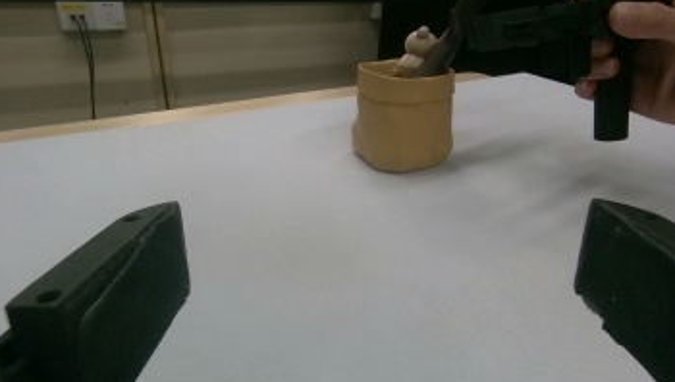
[request] I'd like to know which is nearer the camera: the pot at column 402, row 118 or the point at column 510, row 300.
[reply] point at column 510, row 300
[request] Estimate how far from the lens the point at column 571, row 151 is. (Unit: centimeters) No need to be exact.
[reply] 40
[request] Which one is closer to the lens, the point at column 639, row 218 or the point at column 24, row 180, in this image?
[reply] point at column 639, row 218
[request] How much more remote from the camera is the point at column 91, row 103 than the point at column 606, row 365 in centimeters? No need to be exact.
[reply] 113
[request] Give me the depth of the point at column 184, row 27. (Unit: centimeters) No need to be exact.
[reply] 137
[request] need distance the pot at column 402, row 118 to the point at column 606, row 365
(Unit: centimeters) No need to be exact.
[reply] 20
